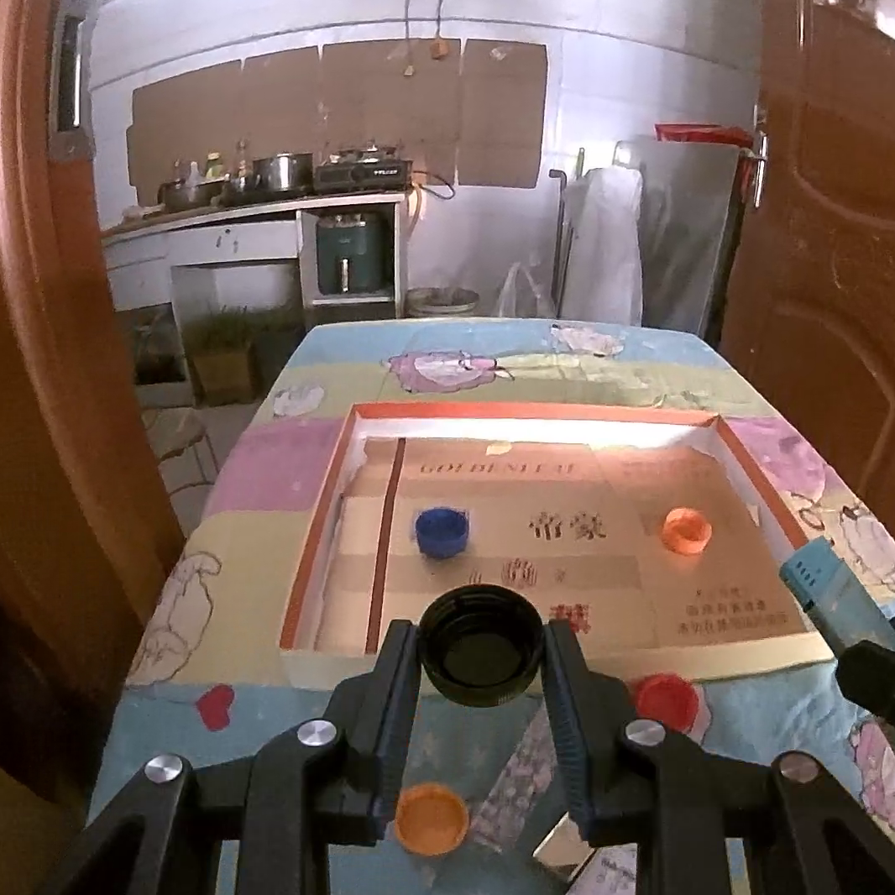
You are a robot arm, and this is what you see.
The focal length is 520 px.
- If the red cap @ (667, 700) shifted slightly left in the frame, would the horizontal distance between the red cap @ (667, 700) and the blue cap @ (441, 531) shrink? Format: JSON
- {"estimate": "yes"}
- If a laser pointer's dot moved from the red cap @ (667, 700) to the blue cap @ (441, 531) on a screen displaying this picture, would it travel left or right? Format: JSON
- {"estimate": "left"}
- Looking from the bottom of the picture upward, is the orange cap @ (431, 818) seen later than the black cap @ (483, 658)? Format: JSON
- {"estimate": "no"}
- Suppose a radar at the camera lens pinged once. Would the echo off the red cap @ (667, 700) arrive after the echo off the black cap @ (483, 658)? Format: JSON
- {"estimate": "yes"}
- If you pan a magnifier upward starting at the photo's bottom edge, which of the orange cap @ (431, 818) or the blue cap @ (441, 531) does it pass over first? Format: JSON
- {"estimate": "the orange cap"}
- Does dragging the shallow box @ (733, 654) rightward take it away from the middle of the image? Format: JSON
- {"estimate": "yes"}
